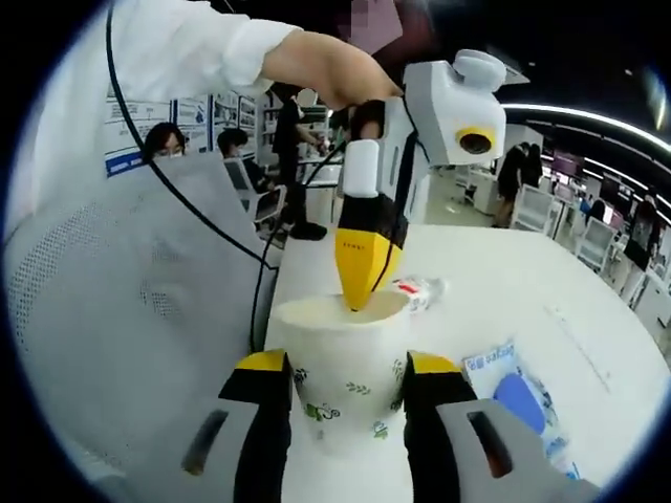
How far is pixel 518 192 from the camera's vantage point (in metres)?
2.27

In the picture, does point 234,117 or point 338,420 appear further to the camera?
point 234,117

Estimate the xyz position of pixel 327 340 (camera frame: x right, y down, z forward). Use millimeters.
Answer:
(-6, 30, 74)

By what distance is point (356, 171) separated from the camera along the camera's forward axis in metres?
0.12

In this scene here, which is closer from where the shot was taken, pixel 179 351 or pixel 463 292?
pixel 179 351

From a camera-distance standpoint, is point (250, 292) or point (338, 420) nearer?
point (338, 420)

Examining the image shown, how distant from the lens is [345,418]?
75mm

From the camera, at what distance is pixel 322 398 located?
7.7 cm

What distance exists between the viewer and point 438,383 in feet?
0.24

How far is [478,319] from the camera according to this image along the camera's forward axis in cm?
33.2

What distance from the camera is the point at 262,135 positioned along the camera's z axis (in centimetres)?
417.2

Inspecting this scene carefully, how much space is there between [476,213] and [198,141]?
177.32 inches

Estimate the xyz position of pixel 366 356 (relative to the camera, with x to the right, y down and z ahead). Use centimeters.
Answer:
(0.8, 3.7, 7.5)

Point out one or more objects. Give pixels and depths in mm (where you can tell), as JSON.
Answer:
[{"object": "cup", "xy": [341, 351], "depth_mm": 74}, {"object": "packet", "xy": [519, 397]}, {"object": "bottle", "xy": [419, 291], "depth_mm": 319}]

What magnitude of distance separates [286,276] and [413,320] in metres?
0.25

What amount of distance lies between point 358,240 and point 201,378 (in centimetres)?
22.3

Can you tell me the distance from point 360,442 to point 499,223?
3746 mm

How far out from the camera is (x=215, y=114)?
1988mm
